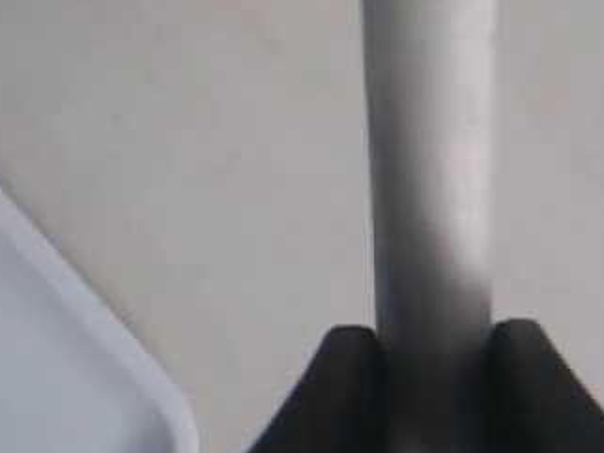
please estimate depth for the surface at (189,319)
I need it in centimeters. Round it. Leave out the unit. 27
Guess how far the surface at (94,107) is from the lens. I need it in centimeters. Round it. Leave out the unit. 27
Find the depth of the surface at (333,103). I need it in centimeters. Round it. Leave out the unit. 28
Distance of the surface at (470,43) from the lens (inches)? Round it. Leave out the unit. 4
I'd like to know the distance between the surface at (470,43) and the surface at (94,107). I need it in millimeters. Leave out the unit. 192
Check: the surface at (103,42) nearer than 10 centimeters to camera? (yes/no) No.
